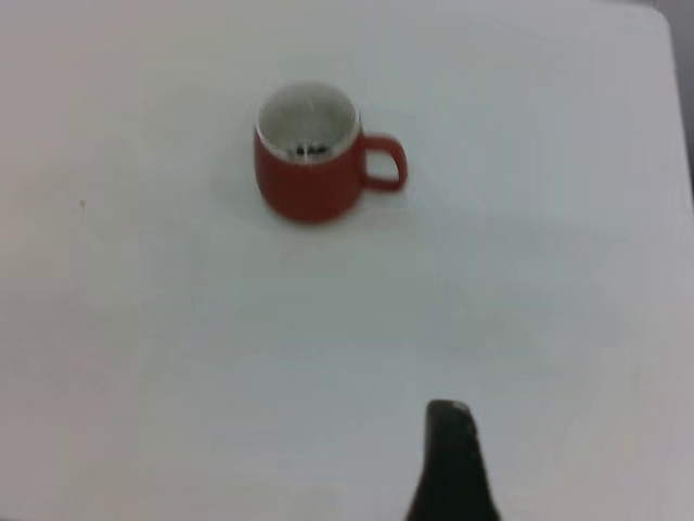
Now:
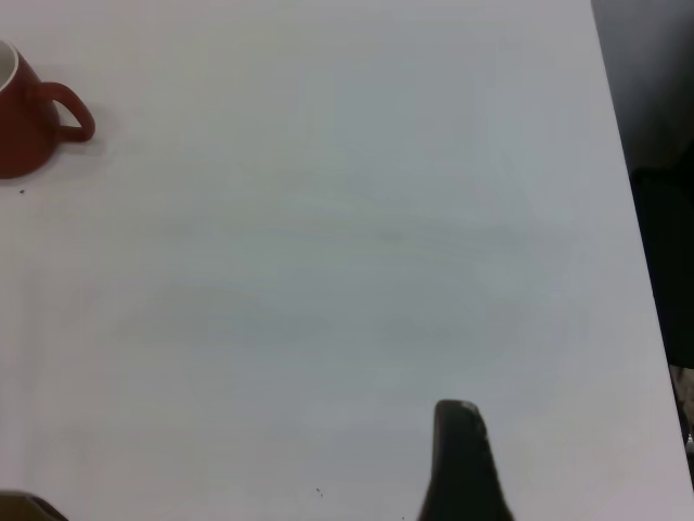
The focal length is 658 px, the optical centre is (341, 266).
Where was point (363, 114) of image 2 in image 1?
[431, 164]
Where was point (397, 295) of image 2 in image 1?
[450, 364]
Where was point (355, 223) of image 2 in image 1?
[413, 281]
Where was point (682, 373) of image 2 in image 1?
out of view
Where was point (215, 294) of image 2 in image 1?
[264, 343]
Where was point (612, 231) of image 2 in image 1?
[684, 318]
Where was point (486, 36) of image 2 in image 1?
[567, 91]
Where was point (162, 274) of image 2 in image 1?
[213, 316]
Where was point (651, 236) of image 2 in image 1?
out of view
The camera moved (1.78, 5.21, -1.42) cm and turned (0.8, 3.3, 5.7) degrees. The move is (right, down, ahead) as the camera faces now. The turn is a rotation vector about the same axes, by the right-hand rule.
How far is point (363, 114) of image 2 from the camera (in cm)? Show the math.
Match in image 1: (431, 164)
Lens distortion: small
Corrected for the turn = (431, 164) rotated by (-0.8, -3.3, -5.7) degrees = (383, 167)
Shift in y = 167 − 114 = 53 px
Pixels from centre = 167 − 266 = -99 px
Depth = (focal length × move down − pixels from centre × move ahead) / shift = (658 × 5.21 − (-99) × (-1.42)) / 53 = (3428.18 − 140.58) / 53 = 3287.6 / 53 = 62.0 cm
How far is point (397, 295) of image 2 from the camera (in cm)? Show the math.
Match in image 1: (450, 364)
Lens distortion: small
Corrected for the turn = (450, 364) rotated by (-0.8, -3.3, -5.7) degrees = (421, 363)
Shift in y = 363 − 295 = 68 px
Pixels from centre = 363 − 266 = 97 px
Depth = (focal length × move down − pixels from centre × move ahead) / shift = (658 × 5.21 − 97 × (-1.42)) / 68 = (3428.18 − (-137.74)) / 68 = 3565.92 / 68 = 52.4 cm
